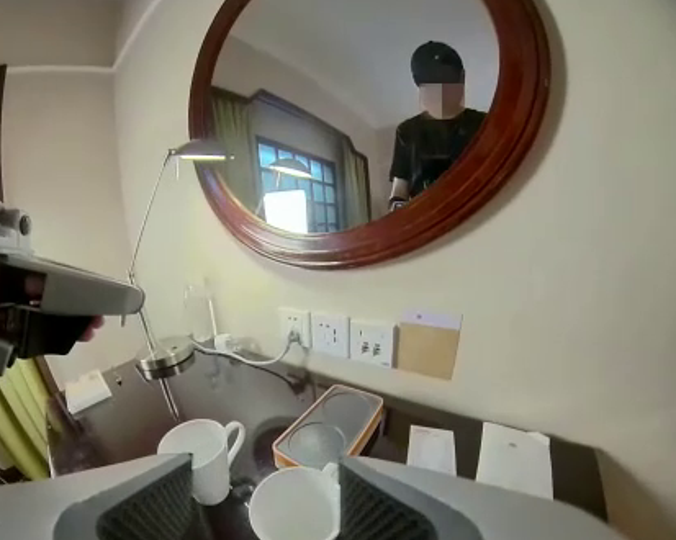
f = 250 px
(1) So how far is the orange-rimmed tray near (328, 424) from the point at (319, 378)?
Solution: About 20.1 centimeters.
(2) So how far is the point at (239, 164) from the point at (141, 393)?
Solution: About 61.3 centimeters.
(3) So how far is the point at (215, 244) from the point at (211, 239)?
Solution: About 2.3 centimeters.
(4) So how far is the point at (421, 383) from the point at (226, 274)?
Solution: About 56.9 centimeters.
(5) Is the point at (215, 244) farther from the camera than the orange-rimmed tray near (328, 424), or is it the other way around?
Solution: The point at (215, 244).
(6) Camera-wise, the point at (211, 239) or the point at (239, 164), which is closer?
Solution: The point at (239, 164).
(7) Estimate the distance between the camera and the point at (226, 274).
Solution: About 66.6 centimeters.
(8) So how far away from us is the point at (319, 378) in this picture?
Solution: About 51.6 centimeters.
